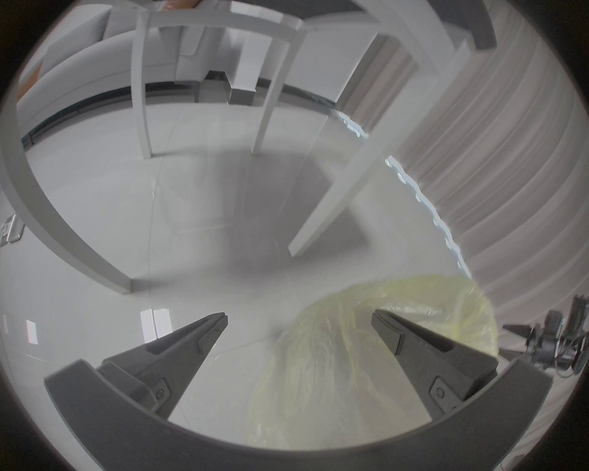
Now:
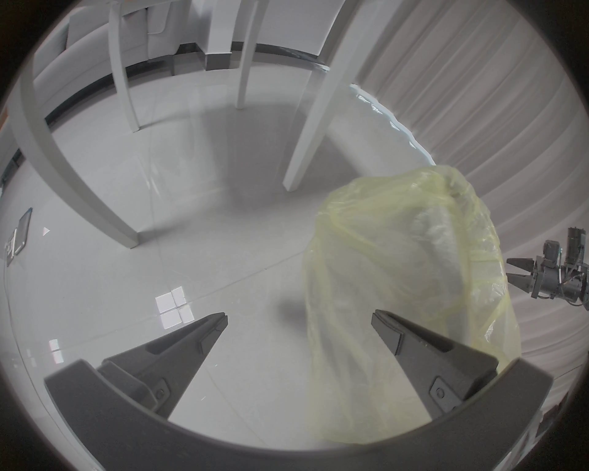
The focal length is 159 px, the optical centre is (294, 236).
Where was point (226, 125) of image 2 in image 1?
[239, 171]
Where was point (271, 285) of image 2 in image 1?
[262, 357]
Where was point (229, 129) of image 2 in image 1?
[242, 177]
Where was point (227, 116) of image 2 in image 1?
[242, 161]
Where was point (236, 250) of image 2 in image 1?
[231, 317]
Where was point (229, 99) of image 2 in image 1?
[247, 141]
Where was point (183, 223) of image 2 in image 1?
[179, 278]
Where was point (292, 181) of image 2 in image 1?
[299, 248]
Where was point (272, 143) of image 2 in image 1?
[283, 198]
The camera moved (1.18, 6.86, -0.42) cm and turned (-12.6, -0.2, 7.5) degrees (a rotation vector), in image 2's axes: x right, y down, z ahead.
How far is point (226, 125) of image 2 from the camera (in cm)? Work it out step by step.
Same point in image 1: (239, 171)
Lens distortion: too large to triangulate
Depth ≈ 37.5 cm
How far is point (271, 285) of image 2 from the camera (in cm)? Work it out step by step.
Same point in image 1: (262, 357)
Lens distortion: too large to triangulate
Depth ≈ 26.1 cm
